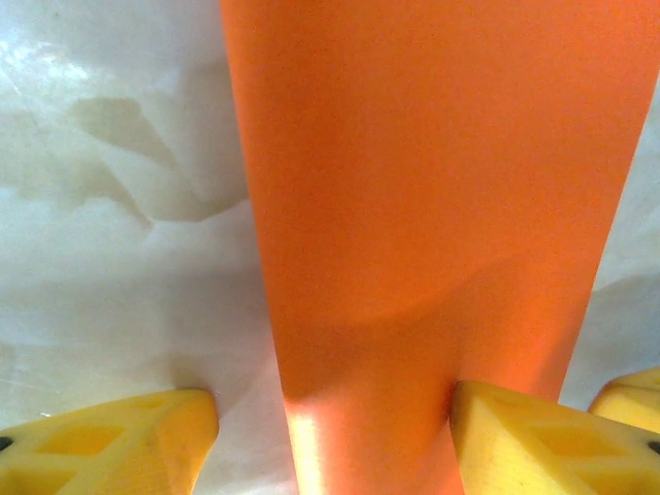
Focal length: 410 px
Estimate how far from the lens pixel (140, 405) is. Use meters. Approximately 0.076 m
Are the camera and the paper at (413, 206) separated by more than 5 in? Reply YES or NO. NO
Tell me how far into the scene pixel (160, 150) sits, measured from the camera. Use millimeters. Approximately 64 mm
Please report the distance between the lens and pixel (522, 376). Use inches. Approximately 4.4 in
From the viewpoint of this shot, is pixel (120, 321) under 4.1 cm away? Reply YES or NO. NO
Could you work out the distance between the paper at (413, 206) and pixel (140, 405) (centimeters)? Approximately 6.4 cm
